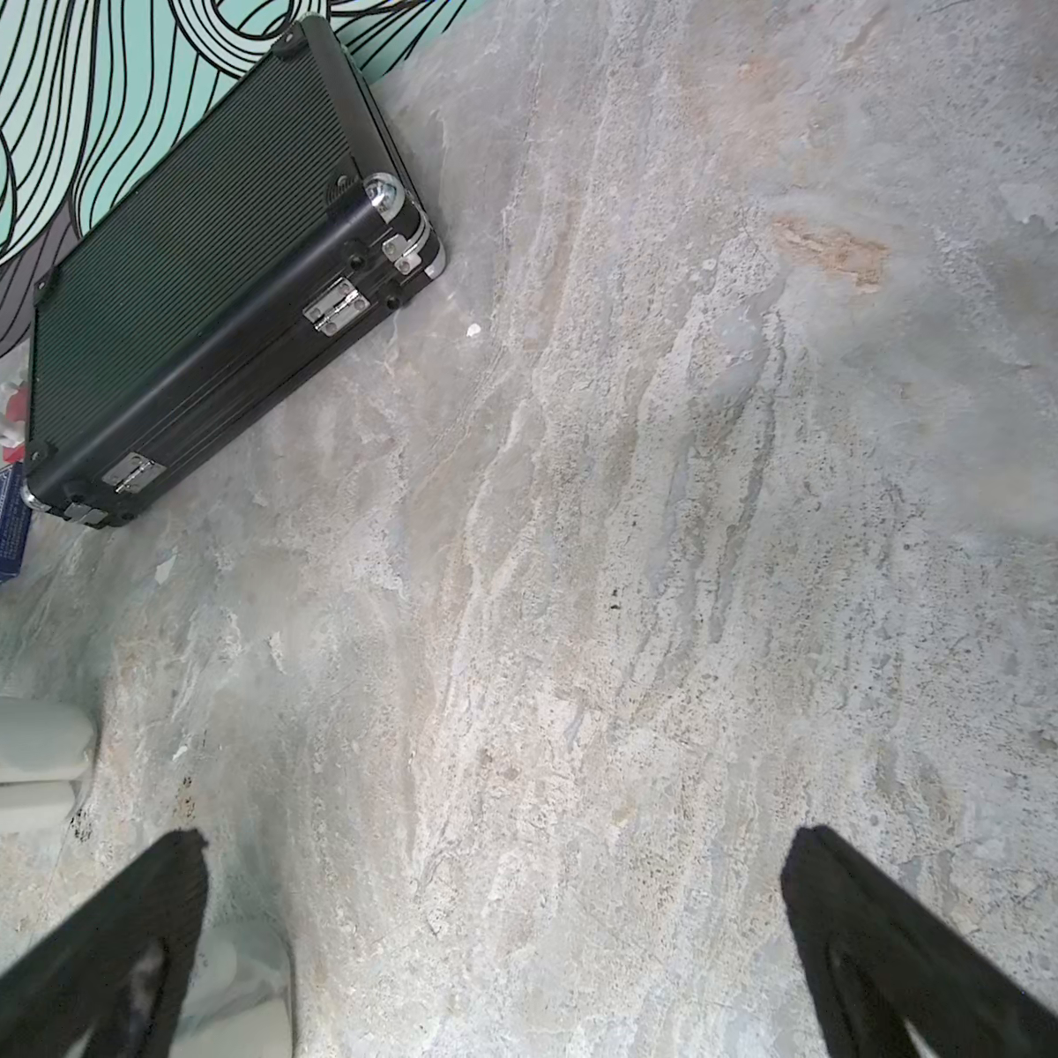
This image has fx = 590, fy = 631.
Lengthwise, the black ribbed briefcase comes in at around 29.1 cm.
